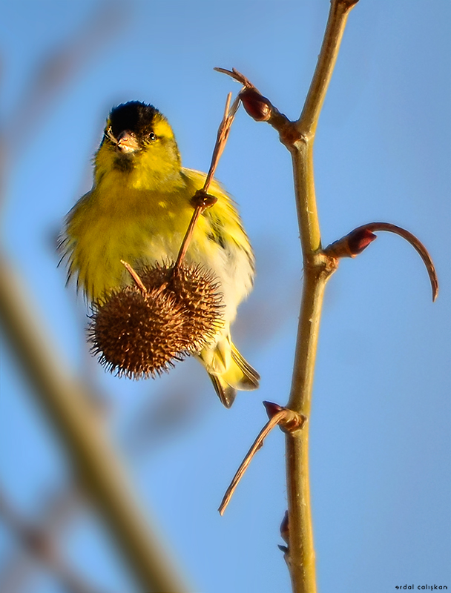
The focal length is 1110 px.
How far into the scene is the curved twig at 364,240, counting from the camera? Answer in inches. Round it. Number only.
13
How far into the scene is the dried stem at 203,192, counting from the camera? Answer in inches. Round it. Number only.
15
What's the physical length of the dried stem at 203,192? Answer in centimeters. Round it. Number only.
6
